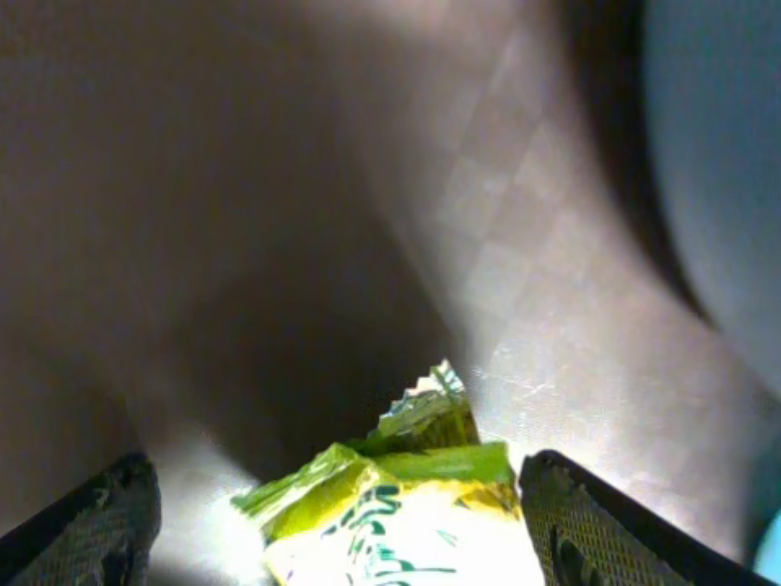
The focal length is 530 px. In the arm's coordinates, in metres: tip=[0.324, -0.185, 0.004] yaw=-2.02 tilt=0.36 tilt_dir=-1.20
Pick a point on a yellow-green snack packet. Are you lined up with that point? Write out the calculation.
Yellow-green snack packet: pixel (402, 508)
Where the gripper would land: (332, 480)
Gap right in the picture: about 0.011 m
Gap up in the picture: about -0.002 m
Picture right, in the arm's axes = (cos(yaw), sin(yaw)) = (cos(-2.02), sin(-2.02)) = (-0.434, -0.901)
Picture up, in the arm's axes = (-sin(yaw), cos(yaw)) = (0.901, -0.434)
Move = gap right * picture right + gap up * picture up = 0.011 * (-0.434, -0.901) + (-0.002) * (0.901, -0.434) = (-0.007, -0.009) m
Goal = tip + move = (0.324, -0.185) + (-0.007, -0.009) = (0.317, -0.194) m
Distance to move = sqrt((-0.007)^2 + (-0.009)^2) = 0.011 m
Lined up (within 0.02 m)? 0.011 < 0.02, so yes
